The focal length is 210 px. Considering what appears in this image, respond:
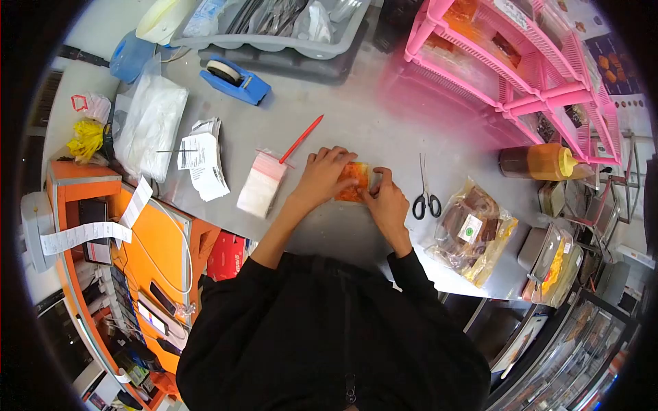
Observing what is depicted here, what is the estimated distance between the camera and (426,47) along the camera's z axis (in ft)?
1.27

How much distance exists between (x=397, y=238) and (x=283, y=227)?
19.8cm

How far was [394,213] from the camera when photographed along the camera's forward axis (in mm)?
367

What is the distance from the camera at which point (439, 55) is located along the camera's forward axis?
15.36 inches

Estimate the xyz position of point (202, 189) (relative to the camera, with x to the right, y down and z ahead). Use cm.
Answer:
(-33.0, -4.0, 41.9)

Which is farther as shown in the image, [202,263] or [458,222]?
[202,263]

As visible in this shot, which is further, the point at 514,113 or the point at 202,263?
the point at 202,263

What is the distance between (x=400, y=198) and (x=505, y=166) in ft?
1.06

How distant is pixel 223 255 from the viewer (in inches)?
36.28

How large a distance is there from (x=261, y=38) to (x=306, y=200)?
0.36 m

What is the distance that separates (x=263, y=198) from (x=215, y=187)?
0.13 meters

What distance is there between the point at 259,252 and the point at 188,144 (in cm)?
32.6

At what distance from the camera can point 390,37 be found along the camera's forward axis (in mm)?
428

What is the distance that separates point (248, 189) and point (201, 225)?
0.23 meters

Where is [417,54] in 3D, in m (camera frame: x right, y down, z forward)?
(0.163, -0.331, 0.345)

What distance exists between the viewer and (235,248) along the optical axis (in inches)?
36.15

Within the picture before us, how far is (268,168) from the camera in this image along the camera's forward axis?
1.361ft

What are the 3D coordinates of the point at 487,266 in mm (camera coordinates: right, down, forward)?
(409, 169, 469)

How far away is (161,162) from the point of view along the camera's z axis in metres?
0.37

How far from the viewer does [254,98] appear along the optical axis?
38.4 cm
